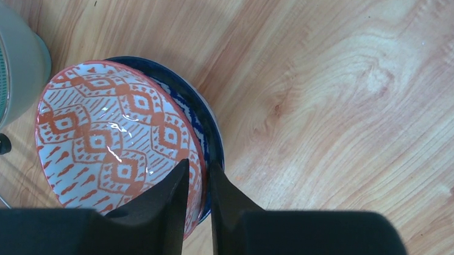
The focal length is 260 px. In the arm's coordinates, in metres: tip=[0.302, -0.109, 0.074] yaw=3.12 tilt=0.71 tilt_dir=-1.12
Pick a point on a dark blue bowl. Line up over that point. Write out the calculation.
Dark blue bowl: at (214, 137)
Spot straight below the gripper: (229, 139)
Offset right in the image ≈ 0.006 m (as if seen from straight overhead; perspective puts the point's pixel left of the landing spot)
Offset up in the image ≈ 0.014 m
Image right, in the arm's axes = (cos(yaw), sin(yaw)) = (cos(3.12), sin(3.12)) = (-1.000, 0.022)
Image up, in the arm's axes = (-sin(yaw), cos(yaw)) = (-0.022, -1.000)
Move = offset right × image right + offset up × image up = 0.006 × (-1.000, 0.022) + 0.014 × (-0.022, -1.000) = (-0.006, -0.014) m
Goal = tip + move = (0.302, -0.109) + (-0.006, -0.014) = (0.296, -0.123) m
Length of the move = √((-0.006)² + (-0.014)²) = 0.015 m
Lined up before the move (within 0.02 m)? 0.015 < 0.02, so yes
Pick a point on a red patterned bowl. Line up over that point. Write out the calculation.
Red patterned bowl: at (105, 137)
Spot straight below the gripper: (229, 139)
Offset right in the image ≈ -0.074 m
Offset up in the image ≈ 0.006 m
Image right, in the arm's axes = (cos(yaw), sin(yaw)) = (cos(3.12), sin(3.12)) = (-1.000, 0.022)
Image up, in the arm's axes = (-sin(yaw), cos(yaw)) = (-0.022, -1.000)
Move = offset right × image right + offset up × image up = -0.074 × (-1.000, 0.022) + 0.006 × (-0.022, -1.000) = (0.074, -0.008) m
Goal = tip + move = (0.302, -0.109) + (0.074, -0.008) = (0.376, -0.117) m
Length of the move = √(0.074² + (-0.008)²) = 0.074 m
Lined up before the move (within 0.02 m)? 0.074 ≥ 0.02, so no
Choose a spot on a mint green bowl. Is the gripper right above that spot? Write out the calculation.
Mint green bowl: at (20, 52)
Spot straight below the gripper: (229, 139)
Offset right in the image ≈ -0.140 m
Offset up in the image ≈ 0.064 m
Image right, in the arm's axes = (cos(yaw), sin(yaw)) = (cos(3.12), sin(3.12)) = (-1.000, 0.022)
Image up, in the arm's axes = (-sin(yaw), cos(yaw)) = (-0.022, -1.000)
Move = offset right × image right + offset up × image up = -0.140 × (-1.000, 0.022) + 0.064 × (-0.022, -1.000) = (0.139, -0.067) m
Goal = tip + move = (0.302, -0.109) + (0.139, -0.067) = (0.441, -0.176) m
Length of the move = √(0.139² + (-0.067)²) = 0.154 m
Lined up (within 0.02 m)? 0.154 ≥ 0.02, so no
